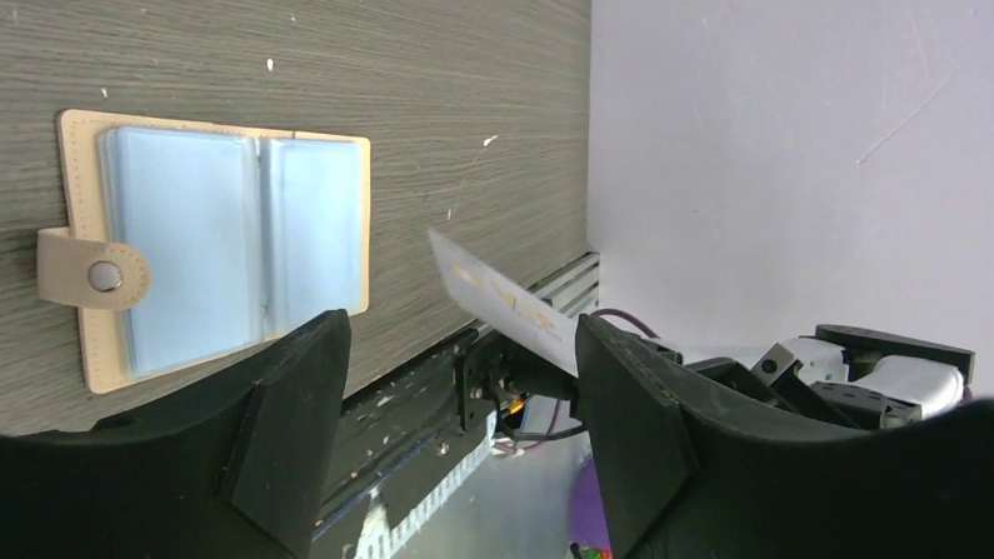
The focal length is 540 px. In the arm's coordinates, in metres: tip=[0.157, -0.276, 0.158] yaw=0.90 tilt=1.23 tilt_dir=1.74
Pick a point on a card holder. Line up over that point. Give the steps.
Card holder: at (221, 209)
Spot straight below the gripper: (154, 290)
Offset right in the image ≈ 0.029 m
Offset up in the image ≈ 0.032 m
Image right, in the arm's axes = (cos(yaw), sin(yaw)) = (cos(0.90), sin(0.90)) = (0.622, 0.783)
Image up, in the arm's axes = (-sin(yaw), cos(yaw)) = (-0.783, 0.622)
Move = offset right * image right + offset up * image up = 0.029 * (0.622, 0.783) + 0.032 * (-0.783, 0.622) = (-0.007, 0.043) m
Goal = tip + move = (0.157, -0.276) + (-0.007, 0.043) = (0.150, -0.233) m
Length of the move = sqrt((-0.007)^2 + 0.043^2) = 0.044 m
Lined up to begin with (within 0.02 m)? 0.044 >= 0.02, so no
